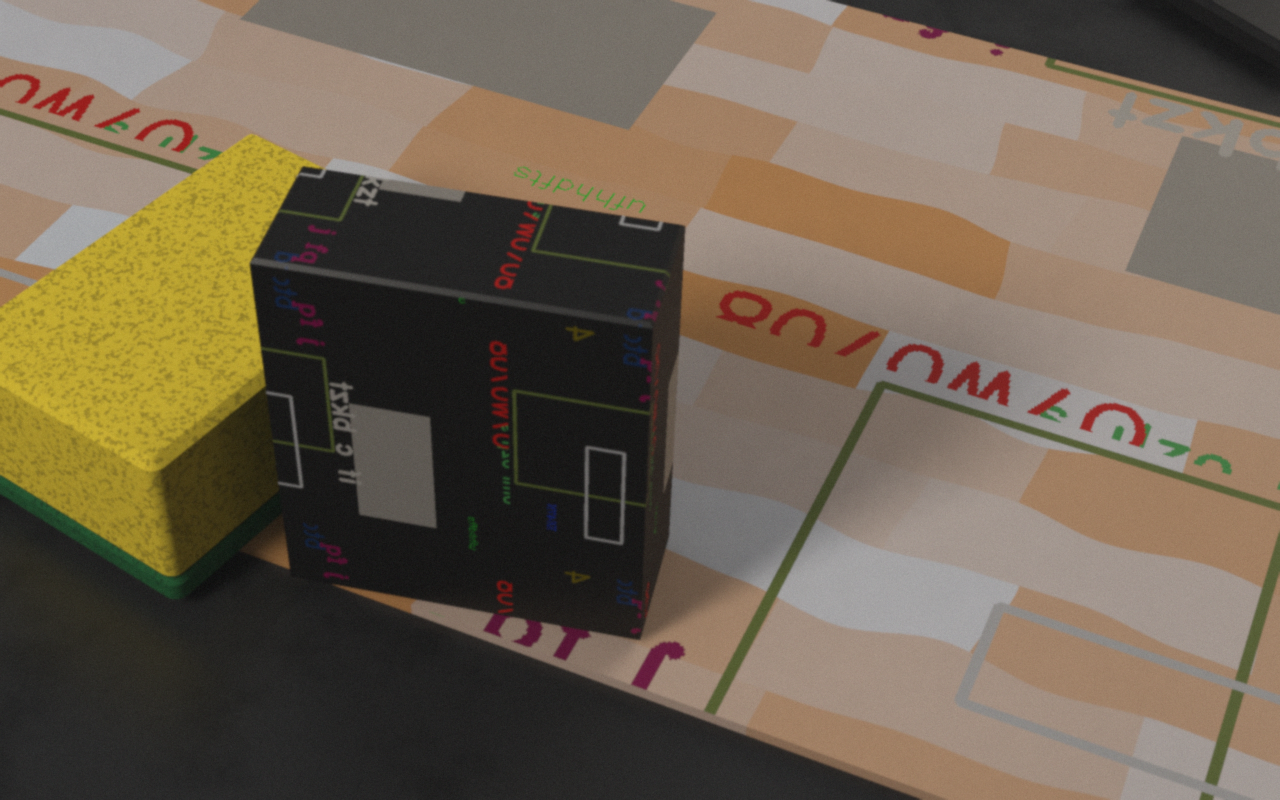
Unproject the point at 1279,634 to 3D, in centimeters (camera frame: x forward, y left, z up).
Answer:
(43.0, -13.0, -4.8)

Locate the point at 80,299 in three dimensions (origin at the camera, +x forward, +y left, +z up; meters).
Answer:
(0.434, 0.115, 0.021)

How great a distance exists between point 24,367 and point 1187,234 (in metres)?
0.281

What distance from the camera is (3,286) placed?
49.7cm

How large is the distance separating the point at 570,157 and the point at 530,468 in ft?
0.531

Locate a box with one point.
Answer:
(472,396)

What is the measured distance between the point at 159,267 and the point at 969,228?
0.656ft

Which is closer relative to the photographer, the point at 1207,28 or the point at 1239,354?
the point at 1239,354

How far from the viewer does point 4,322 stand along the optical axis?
1.406 feet

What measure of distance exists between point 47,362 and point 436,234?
93 mm

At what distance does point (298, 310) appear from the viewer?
38.0 centimetres

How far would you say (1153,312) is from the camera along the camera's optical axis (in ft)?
1.645

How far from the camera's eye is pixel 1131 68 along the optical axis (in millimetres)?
580

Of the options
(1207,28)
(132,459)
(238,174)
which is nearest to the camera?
(132,459)

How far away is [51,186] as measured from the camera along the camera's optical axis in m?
0.525

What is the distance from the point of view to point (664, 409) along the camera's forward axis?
1.312 ft

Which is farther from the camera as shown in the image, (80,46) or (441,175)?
(80,46)

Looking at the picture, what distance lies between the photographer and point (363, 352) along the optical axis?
38.4 centimetres
